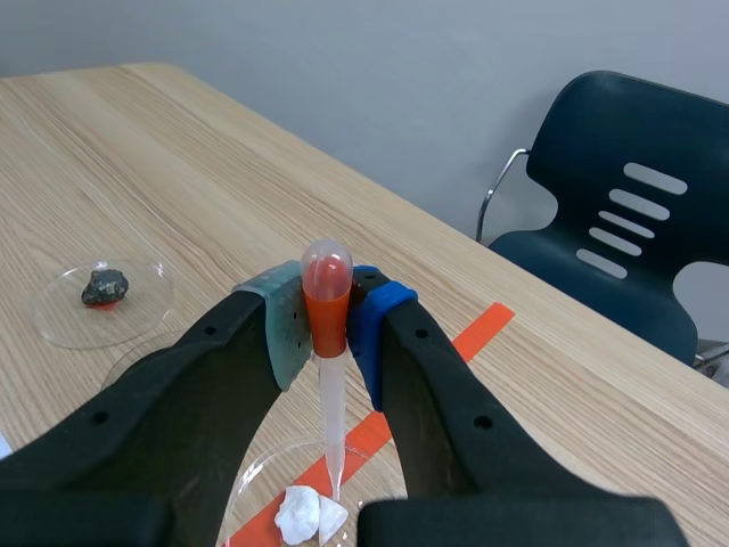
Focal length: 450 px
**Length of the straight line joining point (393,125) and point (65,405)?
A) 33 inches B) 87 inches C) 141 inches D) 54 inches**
A

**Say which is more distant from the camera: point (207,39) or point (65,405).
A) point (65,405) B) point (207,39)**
B

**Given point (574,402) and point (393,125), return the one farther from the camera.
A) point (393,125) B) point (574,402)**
A

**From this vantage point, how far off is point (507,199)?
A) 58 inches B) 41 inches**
B

